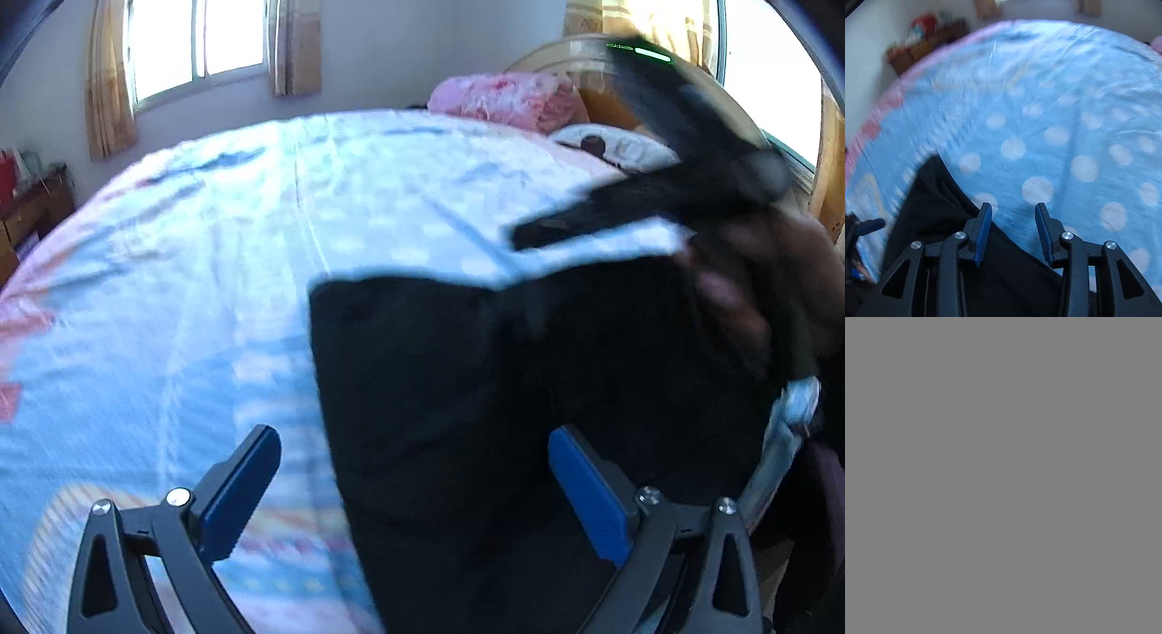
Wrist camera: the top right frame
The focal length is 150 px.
closer to camera (the spot at (987, 217) vs the spot at (1014, 155)) ... The spot at (987, 217).
the sheet near (1059, 122) depth estimate ... 188 millimeters.
the spot at (955, 179) camera distance ... 181 millimeters.
the spot at (1108, 96) z-depth ... 190 millimeters.
